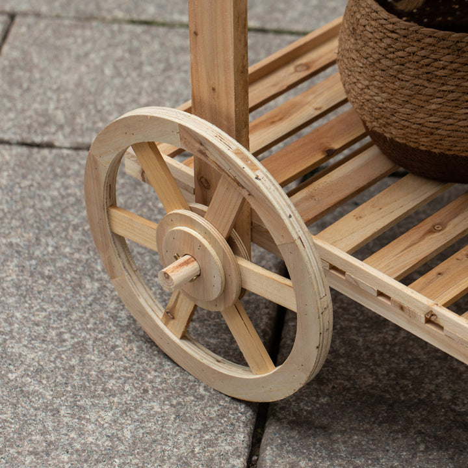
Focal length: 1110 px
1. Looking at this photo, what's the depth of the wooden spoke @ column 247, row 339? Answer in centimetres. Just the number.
98.6
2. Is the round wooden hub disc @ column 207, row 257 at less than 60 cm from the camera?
Nope
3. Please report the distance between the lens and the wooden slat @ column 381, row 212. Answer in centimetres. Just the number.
99.0
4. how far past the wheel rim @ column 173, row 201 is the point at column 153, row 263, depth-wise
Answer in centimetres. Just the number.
24.3
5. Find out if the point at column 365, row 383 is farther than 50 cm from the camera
Yep
